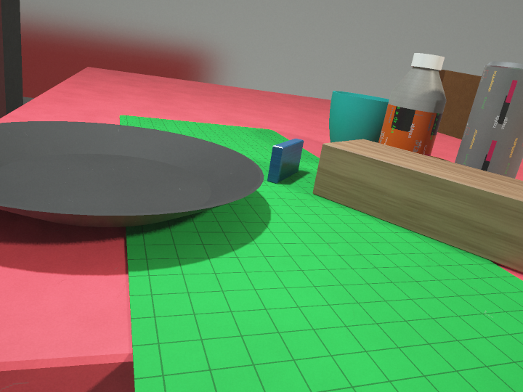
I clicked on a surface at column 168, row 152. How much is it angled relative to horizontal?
30°
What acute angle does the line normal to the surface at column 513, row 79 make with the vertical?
90°
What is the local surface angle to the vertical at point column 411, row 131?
0°
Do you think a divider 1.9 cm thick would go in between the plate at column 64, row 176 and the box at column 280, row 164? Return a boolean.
true
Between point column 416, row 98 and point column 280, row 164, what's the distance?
16.1 cm
